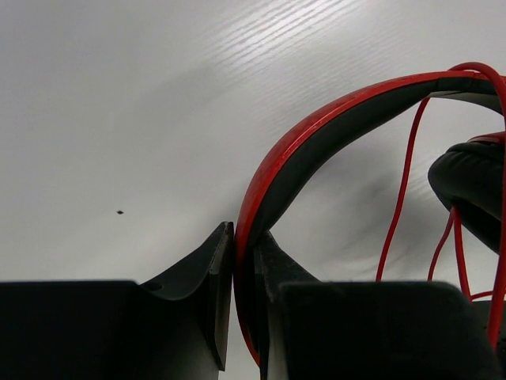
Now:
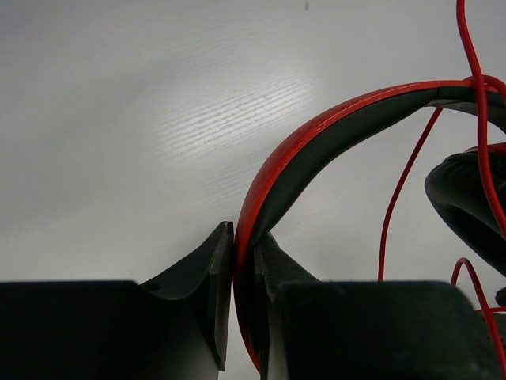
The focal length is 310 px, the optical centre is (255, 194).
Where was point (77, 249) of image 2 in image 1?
[61, 166]
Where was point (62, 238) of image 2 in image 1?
[41, 154]
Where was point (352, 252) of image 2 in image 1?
[426, 147]
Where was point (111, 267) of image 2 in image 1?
[103, 185]
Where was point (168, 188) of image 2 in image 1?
[152, 76]
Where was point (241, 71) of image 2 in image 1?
out of view
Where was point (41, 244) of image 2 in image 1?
[21, 163]
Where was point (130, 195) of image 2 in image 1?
[107, 93]
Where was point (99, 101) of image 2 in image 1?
out of view
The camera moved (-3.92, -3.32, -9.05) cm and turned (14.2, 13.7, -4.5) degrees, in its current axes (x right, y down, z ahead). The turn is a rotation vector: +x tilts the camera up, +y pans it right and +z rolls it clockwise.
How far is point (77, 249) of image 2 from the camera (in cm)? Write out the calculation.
Match in image 1: (61, 166)
Lens distortion: small
Without the rotation = (61, 166) rotated by (-14.2, -13.7, 4.5) degrees = (-63, 224)
Disparity in x = -63 - 77 = -140 px
Pixels from centre = -63 - 255 = -318 px
Depth = (focal length · move right - pixels from centre · move ahead) / disparity = (310 · (-3.92) - (-318) · (-9.05)) / (-140) = (-1215.2 - 2877.9) / (-140) = -4093.1 / (-140) = 29.2 cm
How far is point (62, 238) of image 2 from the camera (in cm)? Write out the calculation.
Match in image 1: (41, 154)
Lens distortion: small
Without the rotation = (41, 154) rotated by (-14.2, -13.7, 4.5) degrees = (-88, 207)
Disparity in x = -88 - 62 = -150 px
Pixels from centre = -88 - 255 = -343 px
Depth = (focal length · move right - pixels from centre · move ahead) / disparity = (310 · (-3.92) - (-343) · (-9.05)) / (-150) = (-1215.2 - 3104.15) / (-150) = -4319.35 / (-150) = 28.8 cm
